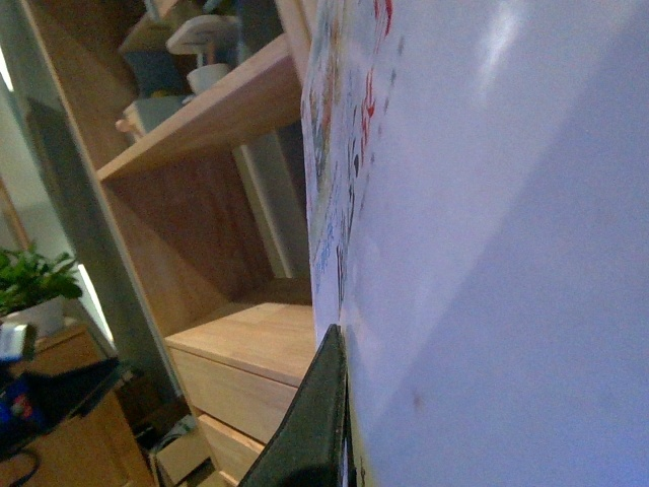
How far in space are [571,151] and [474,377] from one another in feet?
0.101

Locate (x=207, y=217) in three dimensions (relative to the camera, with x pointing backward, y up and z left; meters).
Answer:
(-0.886, 0.066, 0.256)

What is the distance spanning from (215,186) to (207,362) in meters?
0.400

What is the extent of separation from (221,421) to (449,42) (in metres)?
0.832

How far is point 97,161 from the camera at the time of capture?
708mm

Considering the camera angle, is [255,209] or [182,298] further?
[255,209]

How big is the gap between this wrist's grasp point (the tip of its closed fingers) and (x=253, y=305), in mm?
759

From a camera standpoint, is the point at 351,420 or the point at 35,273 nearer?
the point at 351,420

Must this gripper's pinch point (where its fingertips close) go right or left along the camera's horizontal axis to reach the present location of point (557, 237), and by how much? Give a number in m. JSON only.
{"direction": "right", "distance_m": 0.018}

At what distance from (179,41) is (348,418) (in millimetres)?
519

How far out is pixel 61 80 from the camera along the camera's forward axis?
2.210 feet

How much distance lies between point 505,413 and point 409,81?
5.5 centimetres

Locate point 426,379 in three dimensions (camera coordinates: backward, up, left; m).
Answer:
(-0.063, -0.021, -0.016)

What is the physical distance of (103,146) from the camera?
0.712 meters

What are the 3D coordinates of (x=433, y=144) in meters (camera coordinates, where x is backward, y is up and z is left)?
(-0.064, 0.016, -0.017)

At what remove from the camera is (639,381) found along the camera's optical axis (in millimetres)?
37

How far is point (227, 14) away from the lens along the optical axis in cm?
46.9

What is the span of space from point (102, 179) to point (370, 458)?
754 mm

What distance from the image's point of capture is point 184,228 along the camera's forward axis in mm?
844

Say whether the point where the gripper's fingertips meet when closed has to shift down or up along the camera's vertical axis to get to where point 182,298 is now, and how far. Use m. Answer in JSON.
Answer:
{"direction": "down", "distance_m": 0.084}

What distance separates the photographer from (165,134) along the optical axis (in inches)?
19.04

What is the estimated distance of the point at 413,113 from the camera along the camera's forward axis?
7.0cm

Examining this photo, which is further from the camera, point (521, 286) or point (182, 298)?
point (182, 298)

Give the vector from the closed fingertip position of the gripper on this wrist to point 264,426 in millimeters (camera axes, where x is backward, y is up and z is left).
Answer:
(-518, -253, 100)

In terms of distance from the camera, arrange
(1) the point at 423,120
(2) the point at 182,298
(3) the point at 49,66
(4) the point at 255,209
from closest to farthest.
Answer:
(1) the point at 423,120 < (3) the point at 49,66 < (2) the point at 182,298 < (4) the point at 255,209

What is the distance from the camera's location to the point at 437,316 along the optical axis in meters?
0.061

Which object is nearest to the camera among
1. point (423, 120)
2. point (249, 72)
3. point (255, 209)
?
point (423, 120)
